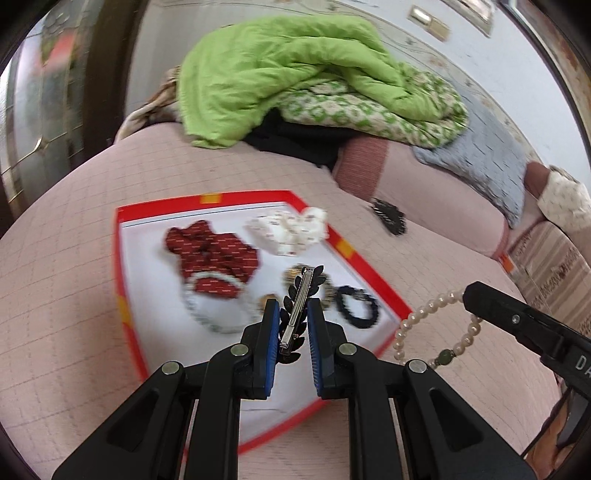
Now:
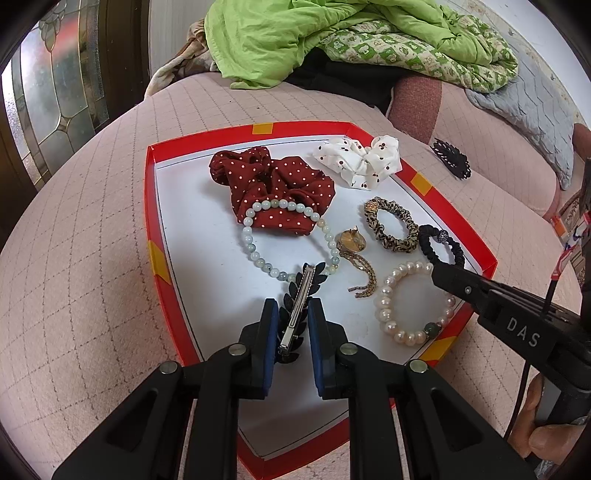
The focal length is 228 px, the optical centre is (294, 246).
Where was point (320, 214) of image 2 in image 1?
[246, 283]
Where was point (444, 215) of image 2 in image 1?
[366, 275]
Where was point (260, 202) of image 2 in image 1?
[198, 272]
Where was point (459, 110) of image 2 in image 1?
[402, 167]
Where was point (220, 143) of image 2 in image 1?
[174, 209]
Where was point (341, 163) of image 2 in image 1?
[268, 236]
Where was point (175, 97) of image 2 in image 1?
[142, 148]
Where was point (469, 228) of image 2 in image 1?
[386, 286]
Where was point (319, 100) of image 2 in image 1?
[268, 164]
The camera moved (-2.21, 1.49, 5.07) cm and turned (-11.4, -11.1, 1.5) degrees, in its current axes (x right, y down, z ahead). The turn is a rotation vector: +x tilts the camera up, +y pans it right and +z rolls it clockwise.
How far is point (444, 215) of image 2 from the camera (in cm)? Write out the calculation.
In image 1: (366, 275)
Lens distortion: too large to triangulate
Estimated depth ≈ 21.1 cm
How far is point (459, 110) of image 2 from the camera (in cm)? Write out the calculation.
In image 1: (402, 167)
Lens distortion: too large to triangulate
Estimated depth ≈ 36.5 cm
